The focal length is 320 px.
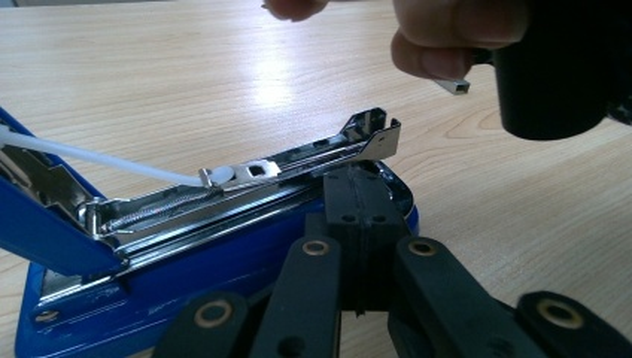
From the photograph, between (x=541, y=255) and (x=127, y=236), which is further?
(x=541, y=255)

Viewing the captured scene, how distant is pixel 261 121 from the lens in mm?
201

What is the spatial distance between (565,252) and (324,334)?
0.415 ft

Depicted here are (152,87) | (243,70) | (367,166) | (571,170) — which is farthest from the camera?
(243,70)

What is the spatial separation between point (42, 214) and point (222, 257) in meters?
0.042

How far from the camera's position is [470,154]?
0.181 meters

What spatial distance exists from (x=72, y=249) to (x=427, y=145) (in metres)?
0.168

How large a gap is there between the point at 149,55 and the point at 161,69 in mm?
39

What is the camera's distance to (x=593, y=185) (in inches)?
6.38

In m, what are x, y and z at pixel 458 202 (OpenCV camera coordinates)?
(0.065, 0.011, 0.149)

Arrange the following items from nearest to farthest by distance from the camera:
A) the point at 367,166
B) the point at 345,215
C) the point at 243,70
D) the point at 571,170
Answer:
1. the point at 345,215
2. the point at 367,166
3. the point at 571,170
4. the point at 243,70

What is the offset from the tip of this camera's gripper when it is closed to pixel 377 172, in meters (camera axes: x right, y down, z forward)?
(0.012, -0.010, 0.002)

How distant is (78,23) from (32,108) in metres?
0.221

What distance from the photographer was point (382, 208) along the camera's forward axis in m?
0.082

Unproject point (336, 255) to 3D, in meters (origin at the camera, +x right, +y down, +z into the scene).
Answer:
(0.004, 0.016, 0.066)

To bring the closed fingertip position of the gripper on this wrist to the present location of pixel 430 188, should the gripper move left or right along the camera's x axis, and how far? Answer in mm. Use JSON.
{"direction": "right", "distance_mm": 45}

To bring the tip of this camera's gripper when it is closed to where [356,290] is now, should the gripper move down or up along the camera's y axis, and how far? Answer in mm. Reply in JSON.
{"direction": "down", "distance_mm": 19}

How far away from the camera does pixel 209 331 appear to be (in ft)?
0.163

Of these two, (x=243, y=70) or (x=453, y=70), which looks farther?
(x=243, y=70)

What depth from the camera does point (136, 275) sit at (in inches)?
3.67

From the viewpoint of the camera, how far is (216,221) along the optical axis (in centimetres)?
8.7

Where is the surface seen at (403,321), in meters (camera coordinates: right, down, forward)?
(0.019, 0.031, 0.071)

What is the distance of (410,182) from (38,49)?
0.343 m

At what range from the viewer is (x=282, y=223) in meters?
0.093

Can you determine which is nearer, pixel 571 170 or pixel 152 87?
pixel 571 170

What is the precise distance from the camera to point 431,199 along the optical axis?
0.150 metres

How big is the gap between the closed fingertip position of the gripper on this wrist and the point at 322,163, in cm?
2.0
